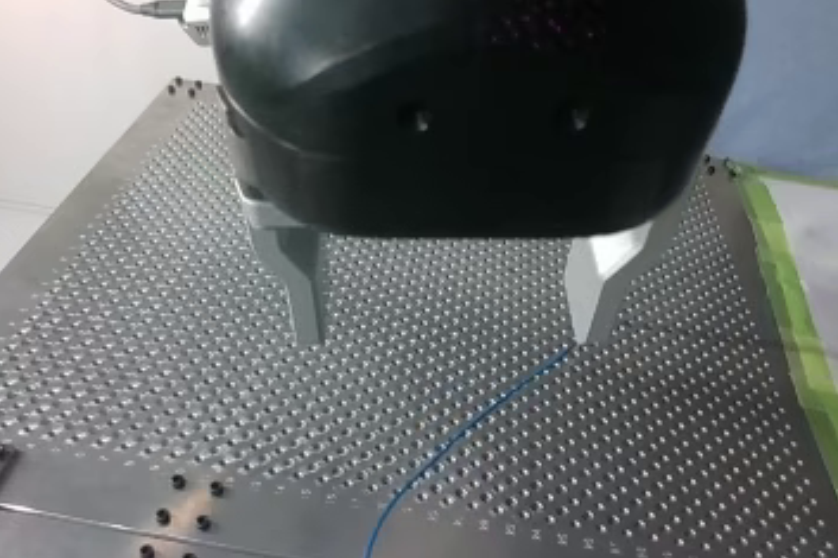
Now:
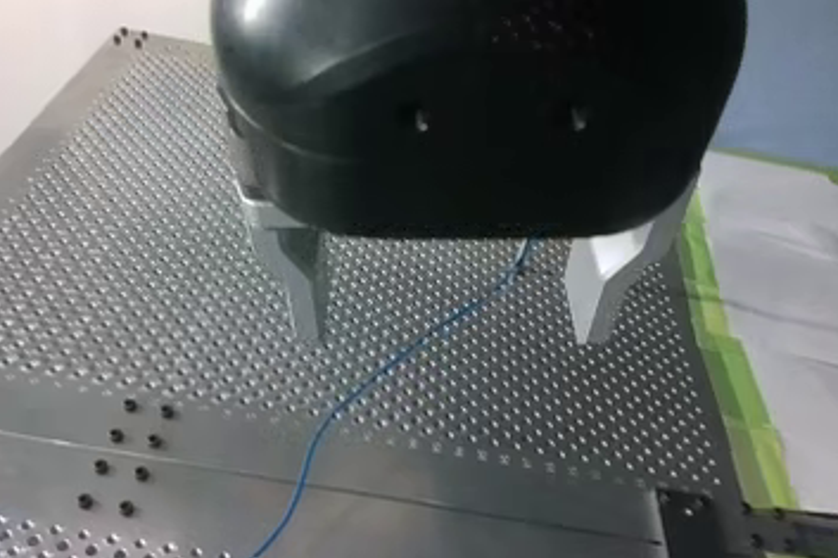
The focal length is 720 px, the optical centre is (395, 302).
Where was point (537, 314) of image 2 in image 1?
[616, 371]
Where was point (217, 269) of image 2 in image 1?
[269, 327]
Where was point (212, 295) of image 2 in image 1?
[264, 356]
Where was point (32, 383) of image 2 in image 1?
[77, 457]
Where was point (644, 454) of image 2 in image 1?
[749, 536]
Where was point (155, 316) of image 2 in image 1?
[205, 380]
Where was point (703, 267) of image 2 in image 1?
[799, 313]
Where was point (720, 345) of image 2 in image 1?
[825, 403]
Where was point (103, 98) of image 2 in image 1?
[157, 150]
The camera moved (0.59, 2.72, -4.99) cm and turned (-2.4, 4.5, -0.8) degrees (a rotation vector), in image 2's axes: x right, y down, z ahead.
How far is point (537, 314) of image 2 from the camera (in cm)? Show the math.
Match in image 1: (616, 371)
Lens distortion: small
With the camera's turn undone = (616, 371) rotated by (2.4, -4.5, 0.8) degrees = (554, 342)
Disparity in y = 342 − 314 = 28 px
Pixels from centre = 342 − 302 = 40 px
Depth = (focal length × move down − pixels from centre × move ahead) ÷ disparity = (720 × 2.72 − 40 × (-4.99)) ÷ 28 = (1958.4 − (-199.6)) ÷ 28 = 2158 ÷ 28 = 77.1 cm
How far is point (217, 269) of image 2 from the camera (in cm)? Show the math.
Match in image 1: (269, 327)
Lens distortion: small
With the camera's turn undone = (269, 327) rotated by (2.4, -4.5, 0.8) degrees = (210, 295)
Disparity in y = 295 − 269 = 26 px
Pixels from centre = 295 − 302 = -7 px
Depth = (focal length × move down − pixels from centre × move ahead) ÷ disparity = (720 × 2.72 − (-7) × (-4.99)) ÷ 26 = (1958.4 − 34.93) ÷ 26 = 1923.47 ÷ 26 = 74.0 cm
